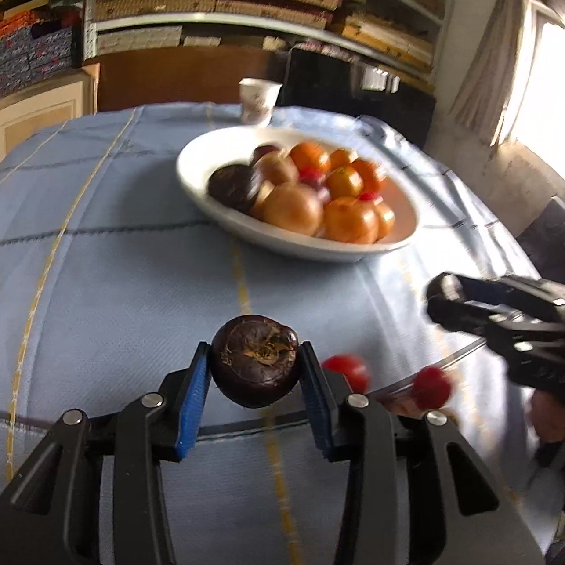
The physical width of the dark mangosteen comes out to 1.5 in.
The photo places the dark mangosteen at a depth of 4.2 in.
